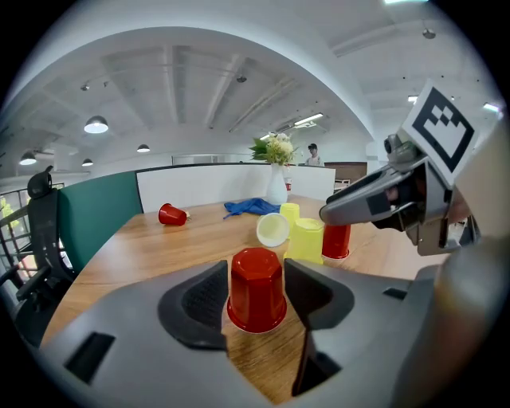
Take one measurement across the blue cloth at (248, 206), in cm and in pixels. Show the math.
Actual size ≈ 20.3 cm
Opposite edges: (227, 209), (274, 204)
Apparent size = √((274 − 227)² + (209 − 204)²) = 47 px
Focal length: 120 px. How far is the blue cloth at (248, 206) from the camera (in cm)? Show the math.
Depth = focal length × actual size / apparent size = 120 × 20.3 / 47 = 51.8 cm
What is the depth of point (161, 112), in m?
2.967
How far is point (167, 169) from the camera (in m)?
0.503
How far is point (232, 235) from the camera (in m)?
0.309
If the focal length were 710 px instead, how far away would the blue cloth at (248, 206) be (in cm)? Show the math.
Depth = focal length × actual size / apparent size = 710 × 20.3 / 47 = 306.7 cm
